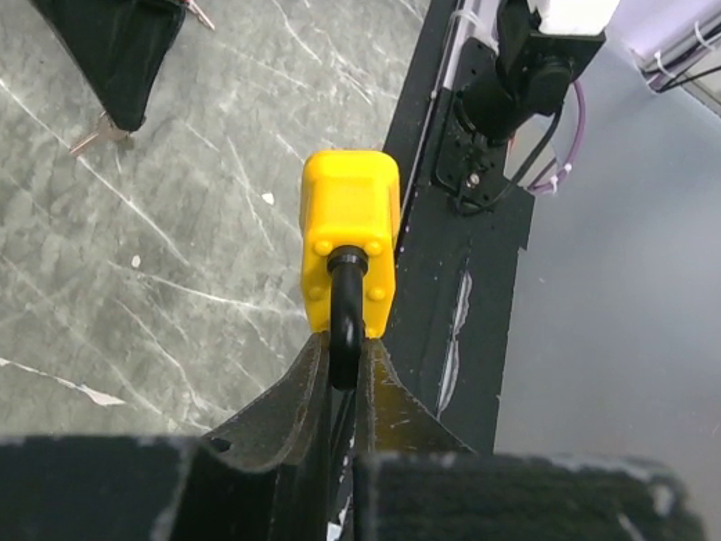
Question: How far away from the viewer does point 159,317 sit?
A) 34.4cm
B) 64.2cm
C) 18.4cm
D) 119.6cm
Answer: A

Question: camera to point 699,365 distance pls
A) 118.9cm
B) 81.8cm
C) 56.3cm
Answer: C

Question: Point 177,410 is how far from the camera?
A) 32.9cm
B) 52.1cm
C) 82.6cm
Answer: A

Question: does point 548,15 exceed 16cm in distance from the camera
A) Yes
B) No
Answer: A

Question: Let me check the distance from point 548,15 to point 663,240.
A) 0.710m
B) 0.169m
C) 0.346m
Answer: C

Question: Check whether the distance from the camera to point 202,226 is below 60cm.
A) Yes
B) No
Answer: A

